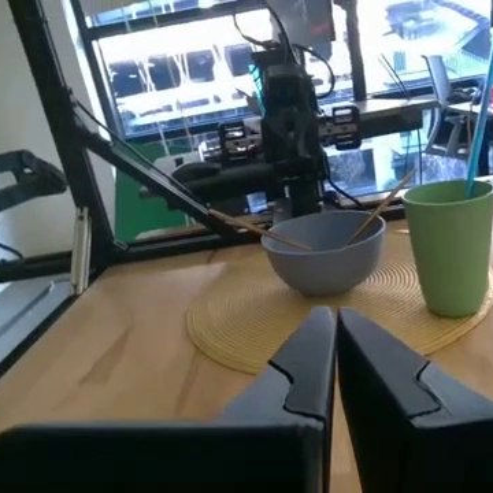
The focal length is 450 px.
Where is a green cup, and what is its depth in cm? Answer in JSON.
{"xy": [448, 219], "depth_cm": 39.0}
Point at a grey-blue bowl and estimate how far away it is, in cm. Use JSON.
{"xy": [326, 271], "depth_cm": 48.1}
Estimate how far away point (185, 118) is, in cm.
339.8
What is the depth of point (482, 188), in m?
0.42
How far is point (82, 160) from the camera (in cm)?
70.3
